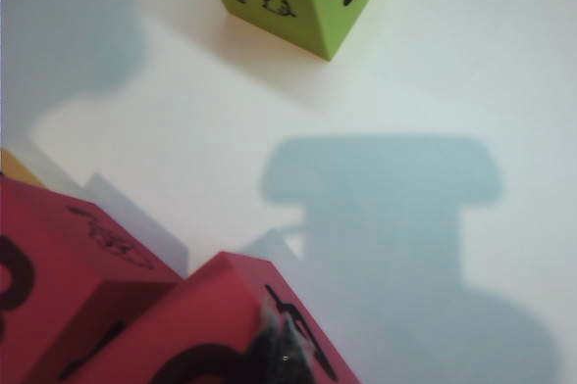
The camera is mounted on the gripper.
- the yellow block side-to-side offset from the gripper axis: Left: 4.6 in.
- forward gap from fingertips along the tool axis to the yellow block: 3.5 in.
